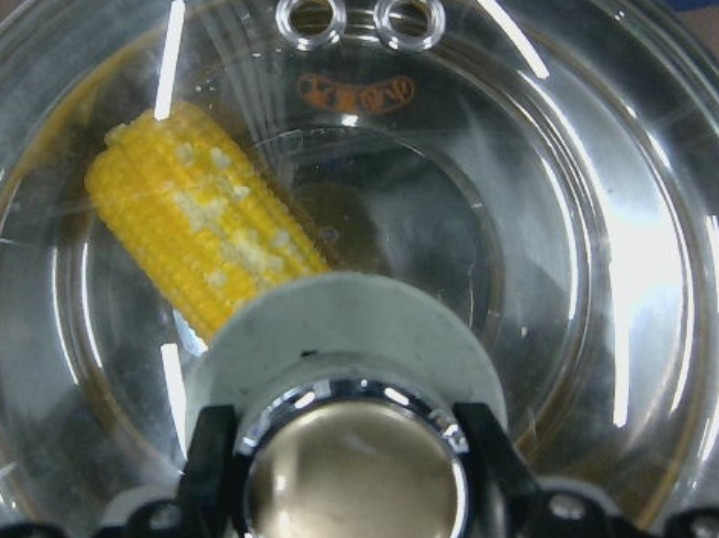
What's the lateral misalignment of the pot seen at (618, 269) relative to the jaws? Right by 0.092 m.
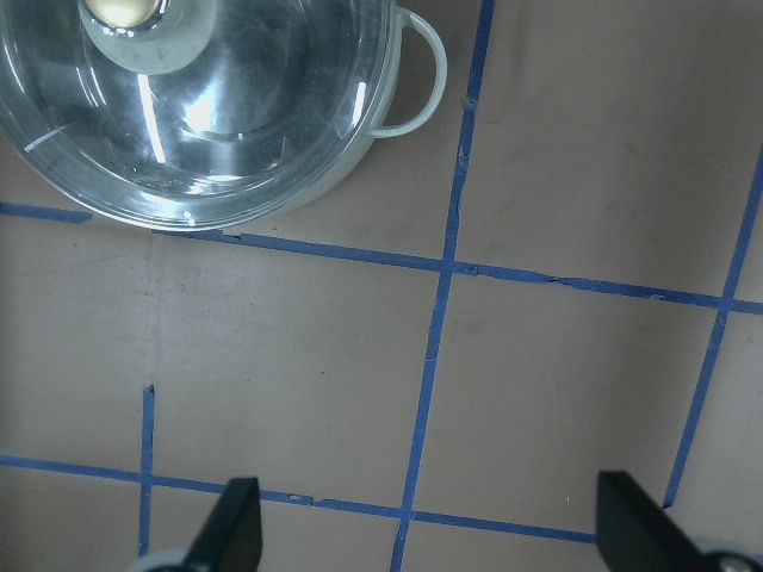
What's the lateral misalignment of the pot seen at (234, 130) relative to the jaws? Left by 0.120 m.
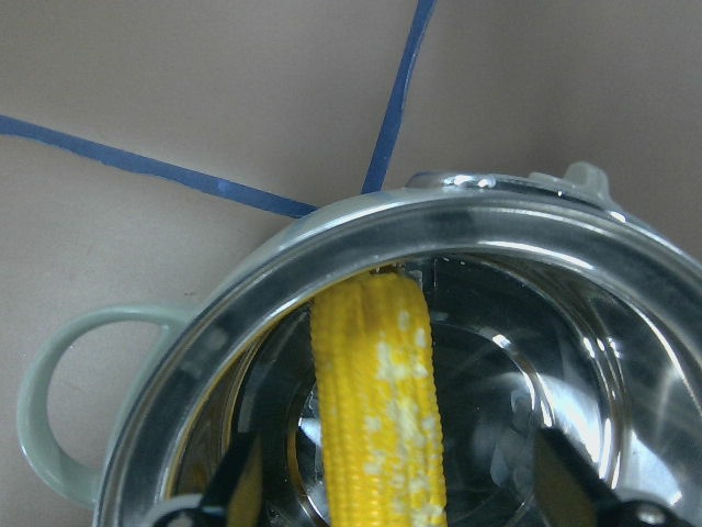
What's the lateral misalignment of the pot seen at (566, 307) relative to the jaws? Right by 0.083 m.
